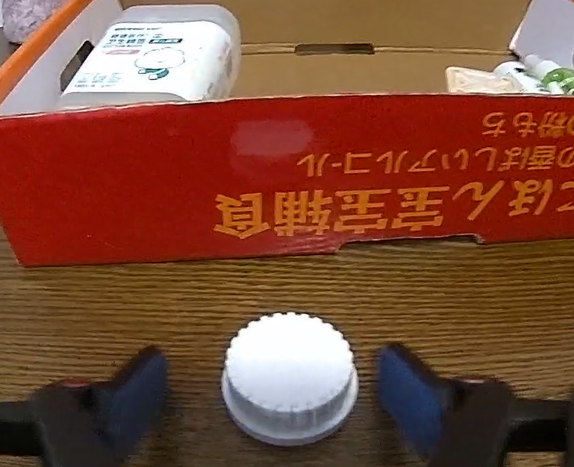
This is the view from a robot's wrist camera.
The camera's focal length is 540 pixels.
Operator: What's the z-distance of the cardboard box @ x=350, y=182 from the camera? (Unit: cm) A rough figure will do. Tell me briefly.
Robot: The cardboard box @ x=350, y=182 sits 19 cm from the camera.
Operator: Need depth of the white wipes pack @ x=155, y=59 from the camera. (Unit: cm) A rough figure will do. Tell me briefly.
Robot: The depth of the white wipes pack @ x=155, y=59 is 21 cm.
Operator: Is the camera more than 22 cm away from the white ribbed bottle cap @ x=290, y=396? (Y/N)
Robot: N
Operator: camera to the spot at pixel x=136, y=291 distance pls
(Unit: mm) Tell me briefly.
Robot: In camera coordinates, the spot at pixel x=136, y=291 has a depth of 203 mm.
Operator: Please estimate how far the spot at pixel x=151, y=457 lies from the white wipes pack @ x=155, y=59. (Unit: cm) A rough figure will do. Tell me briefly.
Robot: Straight-line distance, the spot at pixel x=151, y=457 to the white wipes pack @ x=155, y=59: 15 cm.
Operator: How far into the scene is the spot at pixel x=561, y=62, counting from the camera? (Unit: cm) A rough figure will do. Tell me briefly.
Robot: Relative to the camera, the spot at pixel x=561, y=62 sits at a depth of 33 cm.
